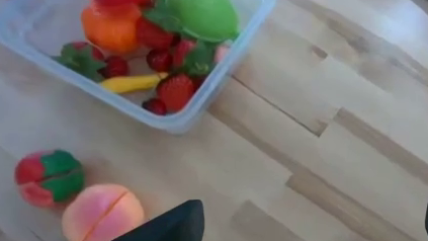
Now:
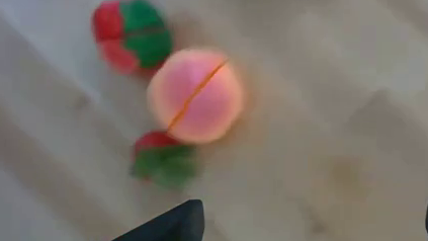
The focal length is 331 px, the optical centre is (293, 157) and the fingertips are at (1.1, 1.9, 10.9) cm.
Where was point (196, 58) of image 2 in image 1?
[104, 190]
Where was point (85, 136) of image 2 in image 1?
out of view
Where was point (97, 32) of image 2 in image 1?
[19, 178]
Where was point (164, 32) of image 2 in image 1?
[78, 174]
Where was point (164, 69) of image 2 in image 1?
[77, 201]
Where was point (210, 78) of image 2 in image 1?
[115, 204]
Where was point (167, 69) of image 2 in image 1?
[80, 201]
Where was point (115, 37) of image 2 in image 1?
[34, 181]
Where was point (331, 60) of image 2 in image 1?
[210, 183]
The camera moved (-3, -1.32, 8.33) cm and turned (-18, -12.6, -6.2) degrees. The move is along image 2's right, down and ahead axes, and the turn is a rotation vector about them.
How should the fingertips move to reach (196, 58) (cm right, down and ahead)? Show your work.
Same point in image 1: (104, 190)
Lens distortion: small, but the parallax is too slight for a reliable depth
Estimated depth ≈ 17.8 cm
Right of the camera = (x - centre x) * depth / focal length = (196 - 293) * 17.8 / 331 = -5.2 cm
Down from the camera = (y - centre y) * depth / focal length = (58 - 157) * 17.8 / 331 = -5.3 cm
From the fingertips = (right, down, depth) - fingertips = (-5.2, -5.3, 17.8) - (1.1, 1.9, 10.9) = (-6.3, -7.2, 6.9) cm
Between the fingers? no
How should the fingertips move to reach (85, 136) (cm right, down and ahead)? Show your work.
Same point in image 1: out of view, so can't triangulate
Estimated depth ≈ 22.1 cm
Right of the camera = (x - centre x) * depth / focal length = (85 - 293) * 22.1 / 331 = -13.9 cm
Down from the camera = (y - centre y) * depth / focal length = (136 - 157) * 22.1 / 331 = -1.4 cm
From the fingertips = (right, down, depth) - fingertips = (-13.9, -1.4, 22.1) - (1.1, 1.9, 10.9) = (-15.0, -3.3, 11.2) cm
Between the fingers? no
